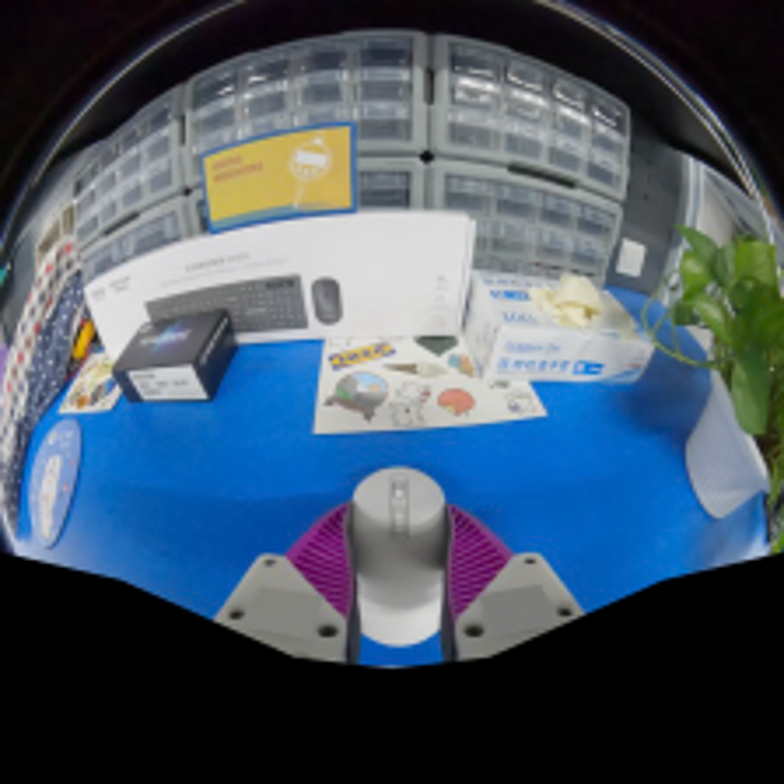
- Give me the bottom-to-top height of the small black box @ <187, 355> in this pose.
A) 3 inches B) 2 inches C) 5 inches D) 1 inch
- B
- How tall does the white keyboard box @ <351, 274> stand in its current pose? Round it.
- 5 inches
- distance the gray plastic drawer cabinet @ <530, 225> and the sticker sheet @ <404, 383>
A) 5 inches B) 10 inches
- B
